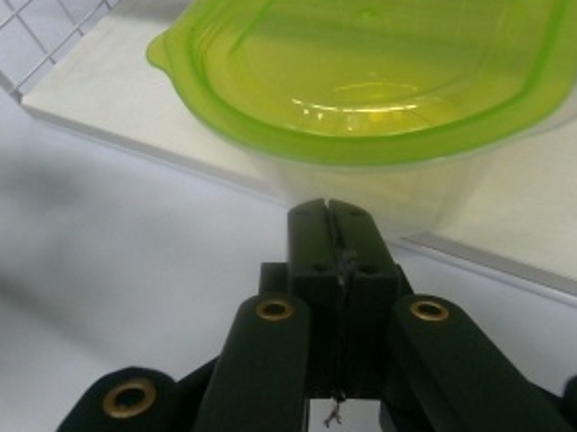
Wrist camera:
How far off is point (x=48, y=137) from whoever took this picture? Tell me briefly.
From where the picture was taken, point (x=48, y=137) is about 0.236 m away.
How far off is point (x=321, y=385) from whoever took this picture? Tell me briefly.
From where the picture was taken, point (x=321, y=385) is about 0.084 m away.
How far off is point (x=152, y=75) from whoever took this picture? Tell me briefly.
From where the picture was taken, point (x=152, y=75) is about 0.224 m away.
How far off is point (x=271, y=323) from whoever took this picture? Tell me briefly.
From where the picture was taken, point (x=271, y=323) is about 0.071 m away.
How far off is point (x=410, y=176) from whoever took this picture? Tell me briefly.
From where the picture was taken, point (x=410, y=176) is about 0.163 m away.
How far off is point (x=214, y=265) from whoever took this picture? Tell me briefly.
From where the picture was taken, point (x=214, y=265) is about 0.174 m away.
